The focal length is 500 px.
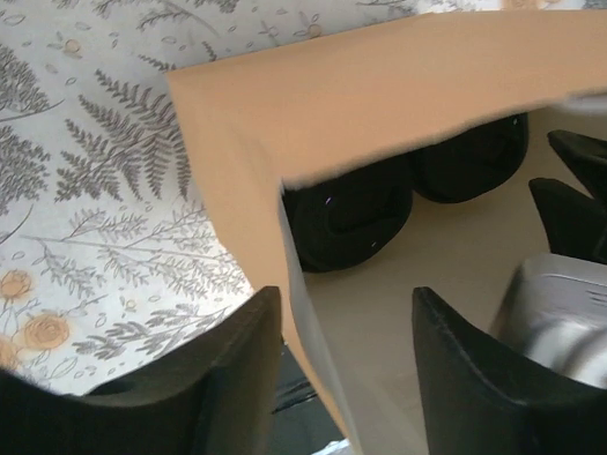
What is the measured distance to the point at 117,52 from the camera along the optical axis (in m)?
0.337

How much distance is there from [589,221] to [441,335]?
0.150 meters

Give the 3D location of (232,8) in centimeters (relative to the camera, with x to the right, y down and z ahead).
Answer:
(-4.8, -15.3, 35.2)

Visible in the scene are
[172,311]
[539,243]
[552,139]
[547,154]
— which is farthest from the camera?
[172,311]

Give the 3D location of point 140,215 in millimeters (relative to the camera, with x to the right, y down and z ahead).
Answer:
(-114, -9, 366)

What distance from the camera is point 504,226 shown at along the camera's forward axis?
0.939 feet

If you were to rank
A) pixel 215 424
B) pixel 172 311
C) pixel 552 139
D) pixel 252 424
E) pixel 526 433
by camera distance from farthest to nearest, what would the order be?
pixel 172 311
pixel 552 139
pixel 252 424
pixel 215 424
pixel 526 433

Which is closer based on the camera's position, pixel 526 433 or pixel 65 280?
pixel 526 433

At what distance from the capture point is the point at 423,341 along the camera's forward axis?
11.6cm

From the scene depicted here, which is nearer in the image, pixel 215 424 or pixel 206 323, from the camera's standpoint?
pixel 215 424

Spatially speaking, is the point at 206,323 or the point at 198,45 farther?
the point at 206,323

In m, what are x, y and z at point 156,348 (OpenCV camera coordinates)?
(-0.111, 0.092, 0.393)

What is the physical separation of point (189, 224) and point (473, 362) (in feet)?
1.041

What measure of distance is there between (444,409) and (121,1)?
33.1 cm

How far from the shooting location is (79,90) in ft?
1.101

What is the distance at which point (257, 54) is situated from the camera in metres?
0.346

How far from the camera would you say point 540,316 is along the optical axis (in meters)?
0.099

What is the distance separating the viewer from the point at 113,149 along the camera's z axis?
350 millimetres

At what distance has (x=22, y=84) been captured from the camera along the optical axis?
32.6 centimetres

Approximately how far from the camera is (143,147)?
1.168 feet

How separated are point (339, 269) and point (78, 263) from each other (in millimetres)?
196

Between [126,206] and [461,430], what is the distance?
0.326m

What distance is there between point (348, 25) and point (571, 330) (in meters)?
0.336
